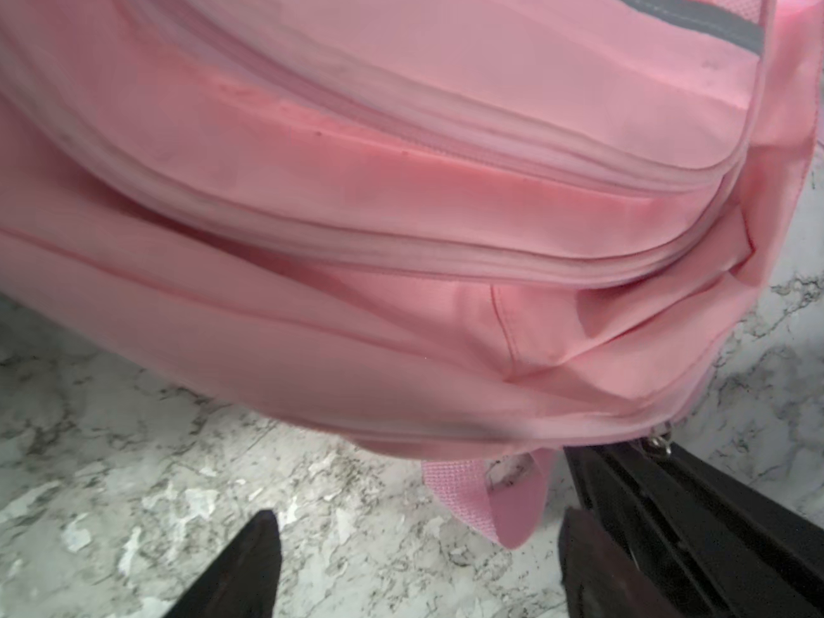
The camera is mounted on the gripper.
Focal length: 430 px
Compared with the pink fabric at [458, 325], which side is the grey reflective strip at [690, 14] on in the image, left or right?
Right.

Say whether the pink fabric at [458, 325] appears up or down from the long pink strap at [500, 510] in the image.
Up.

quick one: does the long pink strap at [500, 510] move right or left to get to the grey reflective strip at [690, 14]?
Right.

